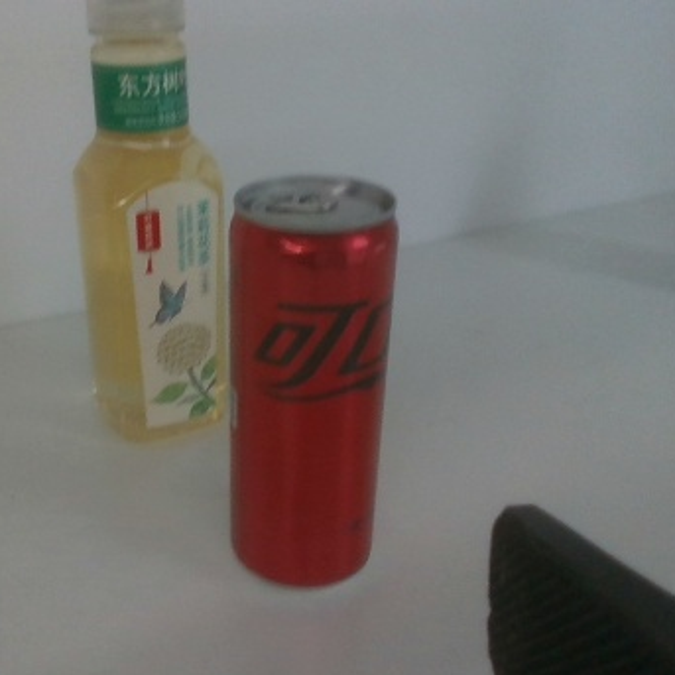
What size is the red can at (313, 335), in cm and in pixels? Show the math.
Real size: about 14.9 cm
Endpoints: (313, 178), (313, 585)
Apparent size = 585 - 178 = 407 px
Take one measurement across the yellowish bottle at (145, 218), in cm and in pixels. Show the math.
Real size: about 6.2 cm
Endpoints: (79, 222), (220, 215)
Apparent size = sqrt((220 - 79)^2 + (222 - 215)^2) = 141 px
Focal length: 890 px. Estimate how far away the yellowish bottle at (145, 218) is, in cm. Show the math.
Distance from the camera = focal length * real size / apparent size = 890 * 6.2 / 141 = 39.1 cm
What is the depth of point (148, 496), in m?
0.398
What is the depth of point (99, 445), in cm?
43.5
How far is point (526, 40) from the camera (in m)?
0.639
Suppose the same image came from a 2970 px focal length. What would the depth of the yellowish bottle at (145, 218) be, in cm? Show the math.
Distance from the camera = focal length * real size / apparent size = 2970 * 6.2 / 141 = 130.6 cm
